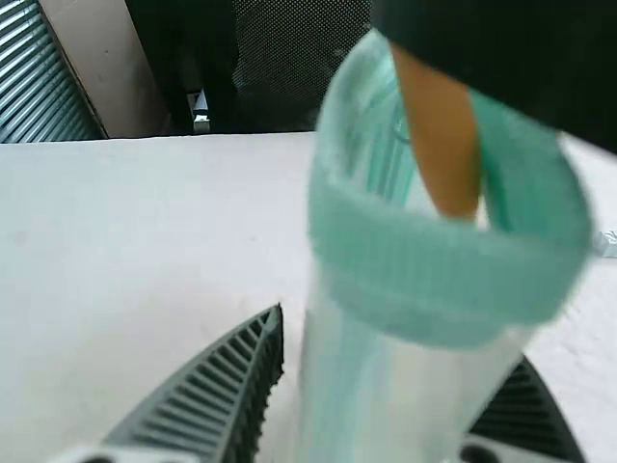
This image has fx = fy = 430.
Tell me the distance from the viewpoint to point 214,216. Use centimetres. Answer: The camera is separated from point 214,216 by 38.4cm.
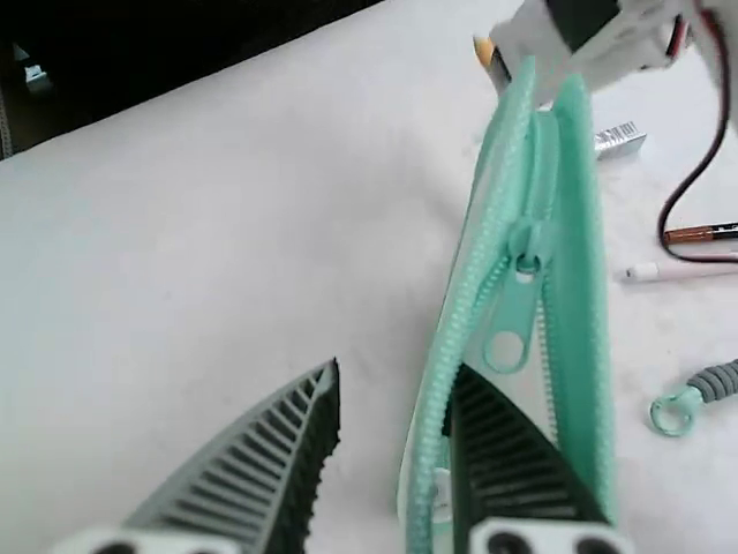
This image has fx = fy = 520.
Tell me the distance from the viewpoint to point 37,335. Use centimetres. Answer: The camera is separated from point 37,335 by 33.5cm.
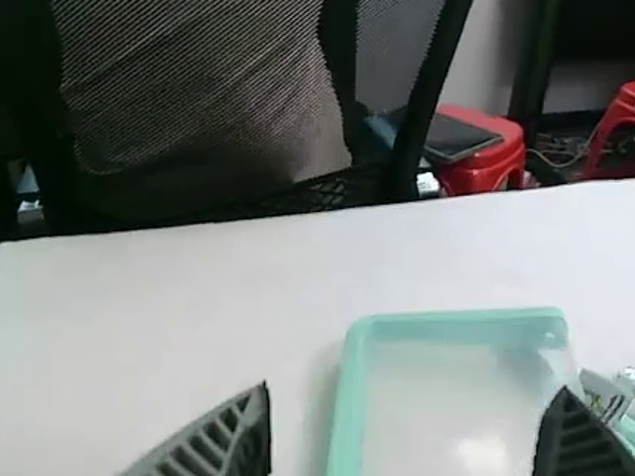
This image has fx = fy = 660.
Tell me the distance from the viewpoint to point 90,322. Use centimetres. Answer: The camera is separated from point 90,322 by 43.8cm.
